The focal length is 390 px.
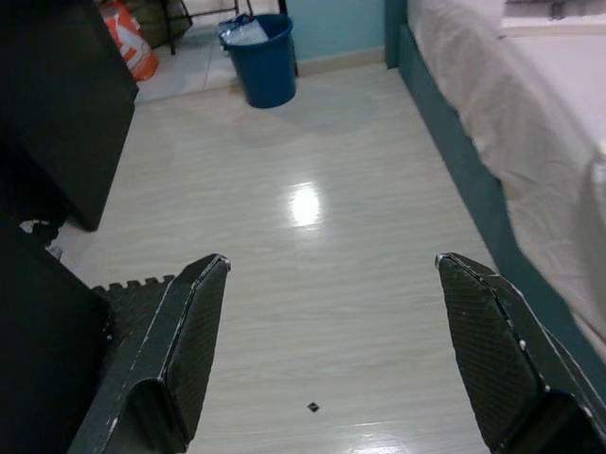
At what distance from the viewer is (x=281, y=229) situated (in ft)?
3.732

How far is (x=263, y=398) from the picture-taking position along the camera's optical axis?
2.716 ft

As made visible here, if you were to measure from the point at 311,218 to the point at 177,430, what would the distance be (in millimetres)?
1075

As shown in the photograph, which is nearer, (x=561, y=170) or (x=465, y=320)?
(x=465, y=320)

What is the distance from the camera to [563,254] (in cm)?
64.2

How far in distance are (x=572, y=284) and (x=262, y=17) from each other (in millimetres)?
1419

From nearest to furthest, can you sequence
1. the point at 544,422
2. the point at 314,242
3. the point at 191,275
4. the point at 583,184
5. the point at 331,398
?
the point at 544,422 < the point at 191,275 < the point at 583,184 < the point at 331,398 < the point at 314,242

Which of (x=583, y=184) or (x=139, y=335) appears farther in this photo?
(x=583, y=184)

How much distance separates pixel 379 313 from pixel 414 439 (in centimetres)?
26.9

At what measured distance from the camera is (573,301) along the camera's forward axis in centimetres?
62.8

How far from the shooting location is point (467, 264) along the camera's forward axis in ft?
0.317

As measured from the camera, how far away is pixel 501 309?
0.259 feet

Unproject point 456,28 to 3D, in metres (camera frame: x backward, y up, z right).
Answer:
(-0.975, 0.499, 0.378)

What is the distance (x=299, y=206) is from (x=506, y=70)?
0.638 metres

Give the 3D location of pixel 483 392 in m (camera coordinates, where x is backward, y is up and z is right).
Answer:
(-0.083, -0.035, 0.038)

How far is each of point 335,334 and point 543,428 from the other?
85.7 cm

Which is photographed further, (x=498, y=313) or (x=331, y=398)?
(x=331, y=398)

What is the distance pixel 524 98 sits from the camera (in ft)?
2.405

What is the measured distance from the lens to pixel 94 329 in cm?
90.6

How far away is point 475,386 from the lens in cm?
8.7

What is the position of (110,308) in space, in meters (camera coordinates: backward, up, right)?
(-1.013, -0.212, -0.510)

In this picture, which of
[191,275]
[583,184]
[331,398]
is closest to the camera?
[191,275]

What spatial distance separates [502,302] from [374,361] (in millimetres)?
821
